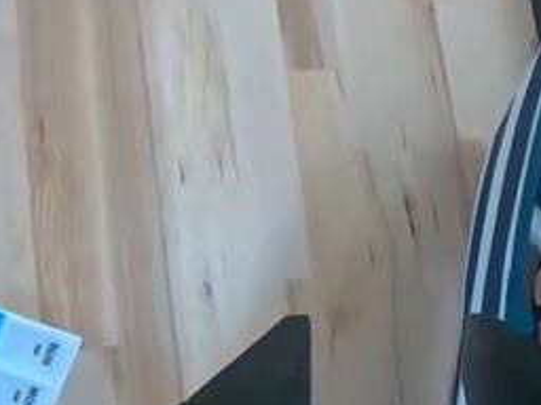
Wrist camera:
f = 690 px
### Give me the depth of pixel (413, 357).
18.7 inches

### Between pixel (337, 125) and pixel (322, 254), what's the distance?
3.8 inches

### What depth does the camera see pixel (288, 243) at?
18.4 inches

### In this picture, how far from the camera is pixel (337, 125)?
19.6 inches

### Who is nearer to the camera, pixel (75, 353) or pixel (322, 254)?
Pixel (75, 353)

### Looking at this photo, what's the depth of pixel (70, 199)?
17.2 inches

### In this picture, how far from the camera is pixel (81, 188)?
17.3 inches

